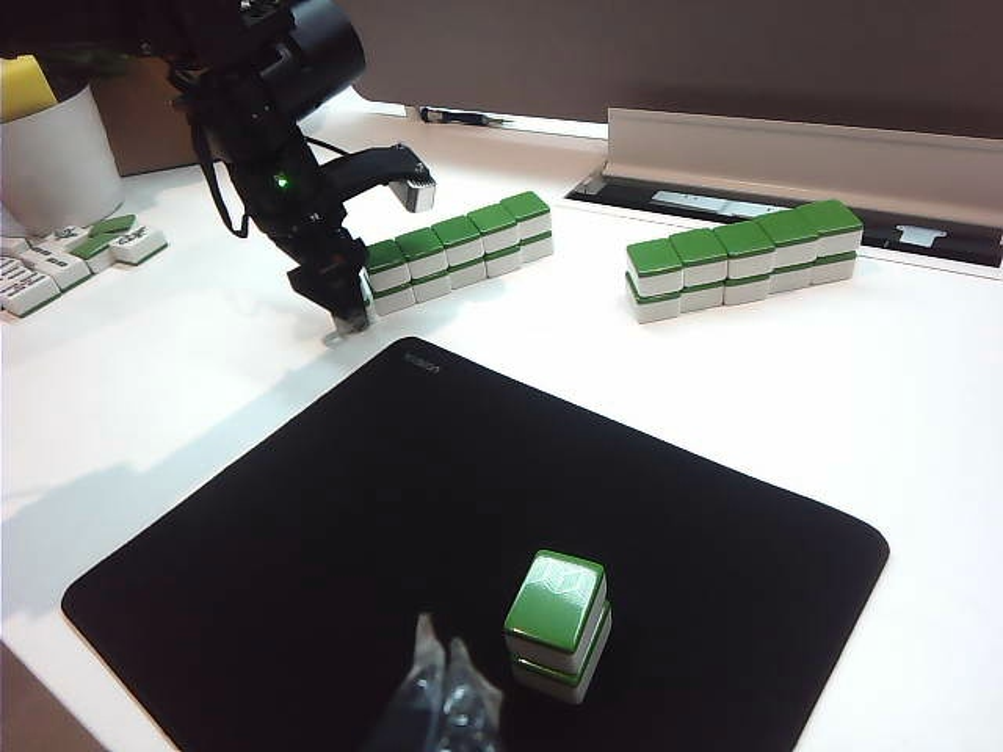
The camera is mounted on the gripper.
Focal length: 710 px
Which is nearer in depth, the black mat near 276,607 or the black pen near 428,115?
the black mat
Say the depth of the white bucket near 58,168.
76.2 centimeters
